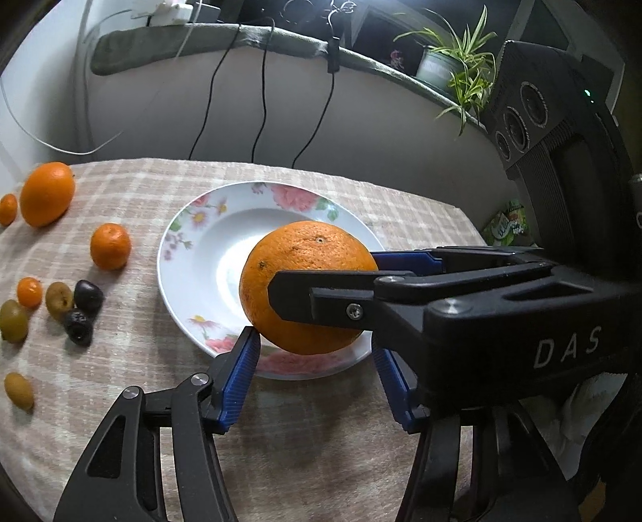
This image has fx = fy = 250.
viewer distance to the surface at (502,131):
0.09 metres.
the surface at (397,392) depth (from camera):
0.08 metres.
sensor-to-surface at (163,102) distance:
0.29 metres.
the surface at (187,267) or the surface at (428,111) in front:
The surface at (187,267).
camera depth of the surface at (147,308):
0.14 metres.
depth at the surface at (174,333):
0.14 metres.
